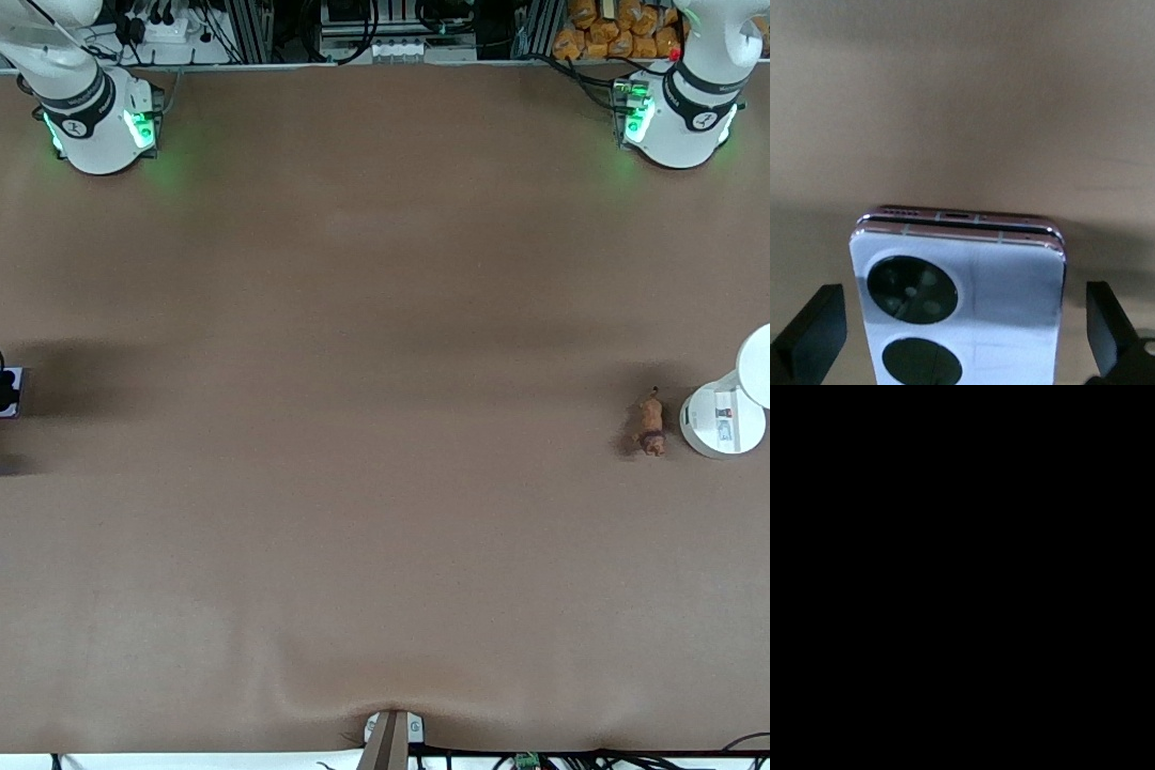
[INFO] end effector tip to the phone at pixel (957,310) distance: 15 mm
